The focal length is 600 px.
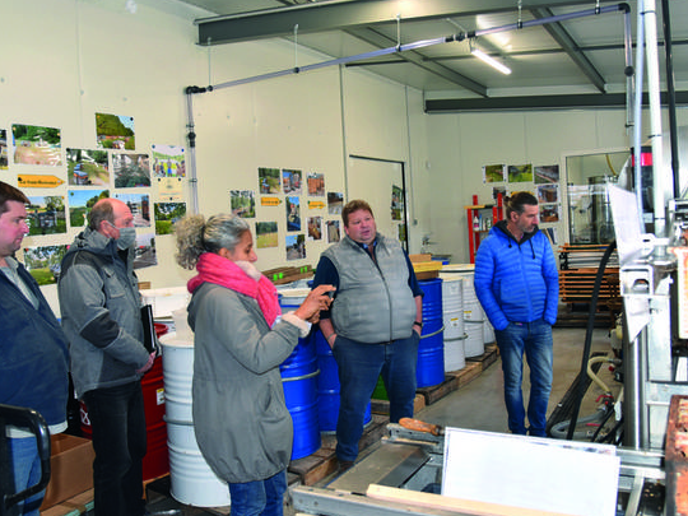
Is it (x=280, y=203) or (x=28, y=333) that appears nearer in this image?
(x=28, y=333)

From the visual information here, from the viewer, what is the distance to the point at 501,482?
155cm

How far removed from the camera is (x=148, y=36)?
226 inches

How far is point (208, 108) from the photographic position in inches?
251

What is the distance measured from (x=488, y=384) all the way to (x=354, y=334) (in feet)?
8.90

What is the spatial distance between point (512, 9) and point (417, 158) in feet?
19.1

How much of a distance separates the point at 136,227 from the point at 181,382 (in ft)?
8.58

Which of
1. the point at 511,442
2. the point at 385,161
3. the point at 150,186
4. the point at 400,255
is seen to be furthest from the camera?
the point at 385,161

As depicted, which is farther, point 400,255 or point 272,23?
point 272,23

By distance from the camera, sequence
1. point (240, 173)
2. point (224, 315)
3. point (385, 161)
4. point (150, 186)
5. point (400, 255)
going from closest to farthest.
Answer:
point (224, 315)
point (400, 255)
point (150, 186)
point (240, 173)
point (385, 161)

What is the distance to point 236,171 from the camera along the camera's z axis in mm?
6718

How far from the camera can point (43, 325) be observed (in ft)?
7.81

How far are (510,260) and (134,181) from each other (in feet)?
11.5

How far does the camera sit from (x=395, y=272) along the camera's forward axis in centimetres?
374

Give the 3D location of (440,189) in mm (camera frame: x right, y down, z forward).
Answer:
(1874, -1342, 11592)

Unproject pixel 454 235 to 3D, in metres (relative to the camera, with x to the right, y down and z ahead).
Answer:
(2.12, -0.44, 11.45)

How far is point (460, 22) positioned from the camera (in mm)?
7402

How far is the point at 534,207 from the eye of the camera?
154 inches

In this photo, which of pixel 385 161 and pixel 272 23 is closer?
pixel 272 23

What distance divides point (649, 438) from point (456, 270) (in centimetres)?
526

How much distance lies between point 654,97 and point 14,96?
4528 millimetres

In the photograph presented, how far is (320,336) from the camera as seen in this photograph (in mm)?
4050

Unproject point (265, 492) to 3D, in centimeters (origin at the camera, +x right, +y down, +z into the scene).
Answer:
(-32, 95, 248)
